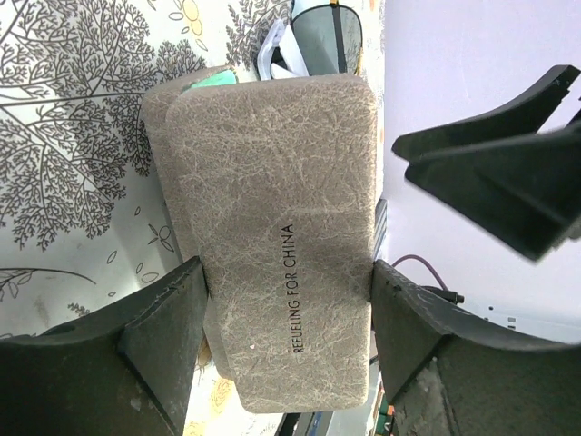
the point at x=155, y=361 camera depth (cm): 9.1
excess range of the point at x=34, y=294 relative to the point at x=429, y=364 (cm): 2.9
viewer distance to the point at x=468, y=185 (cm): 18.4
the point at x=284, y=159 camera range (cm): 11.4
